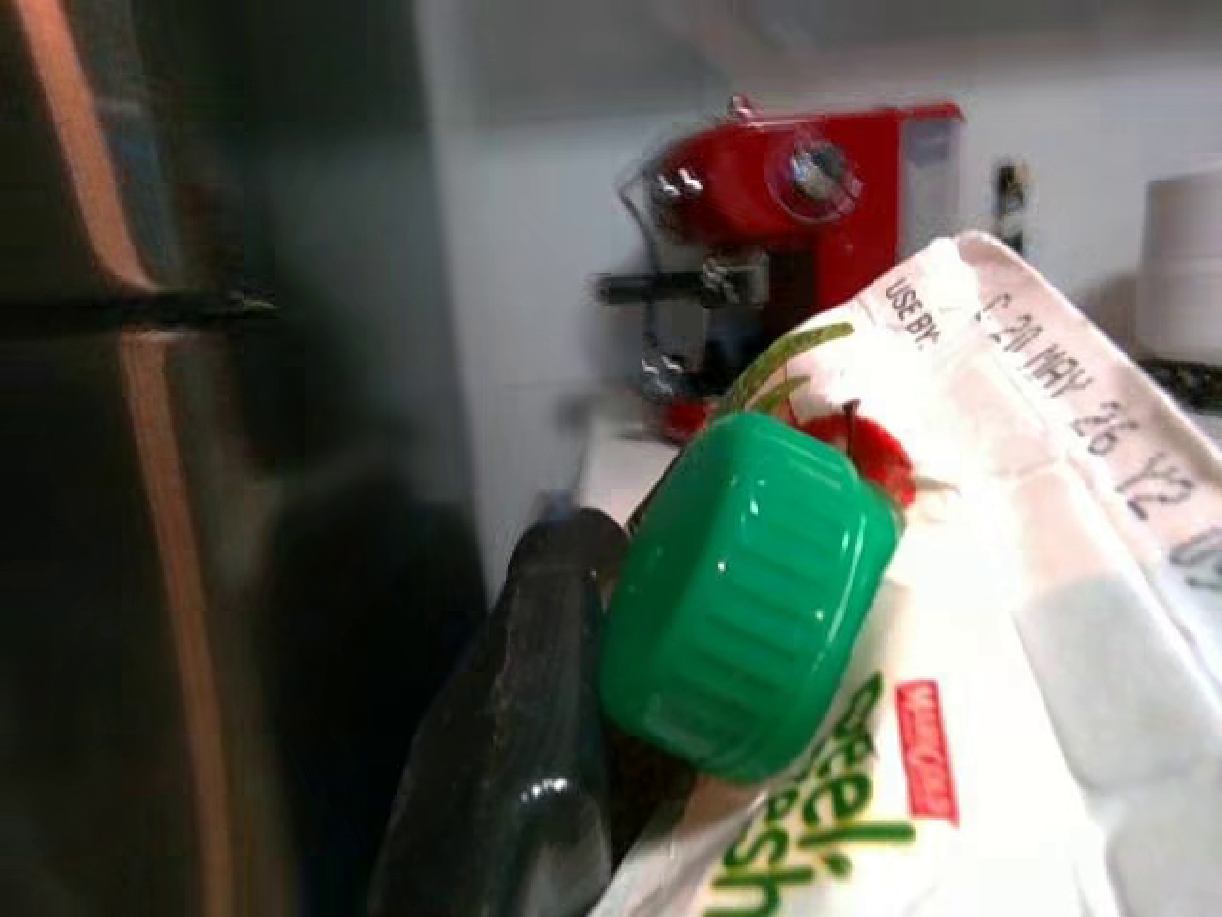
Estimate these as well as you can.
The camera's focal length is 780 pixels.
1. between the white carton and the red coffee machine which is further from camera
Return JSON.
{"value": "red coffee machine"}
2. How broad is the green screw cap, in cm? Return JSON.
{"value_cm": 2.1}
3. Determine the distance from the red coffee machine to the white carton. [cm] Return JSON.
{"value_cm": 60.8}
4. Tell me the distance from the viewpoint to the green screw cap. [cm] Return JSON.
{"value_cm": 6.1}
